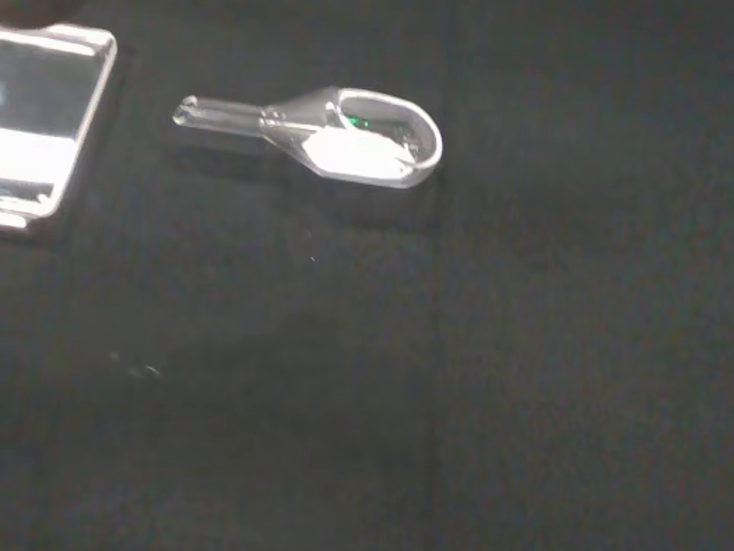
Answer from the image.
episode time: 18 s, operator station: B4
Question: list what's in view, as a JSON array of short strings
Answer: ["clear scoop-shaped funnel with a narrow stem", "clear flat item with rounded corners, partly out of frame", "dark surface"]

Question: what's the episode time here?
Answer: The episode time is 18 s.

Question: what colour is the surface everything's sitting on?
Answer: Dark grey, nearly black

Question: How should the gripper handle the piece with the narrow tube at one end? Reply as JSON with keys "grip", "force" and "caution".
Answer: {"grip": "across the wider body, not the thin stem", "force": "gentle", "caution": "it's see-through and shiny, so depth readings may be unreliable"}

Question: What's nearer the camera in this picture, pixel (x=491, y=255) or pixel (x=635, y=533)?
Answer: pixel (x=635, y=533)

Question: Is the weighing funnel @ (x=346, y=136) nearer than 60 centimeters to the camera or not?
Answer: yes

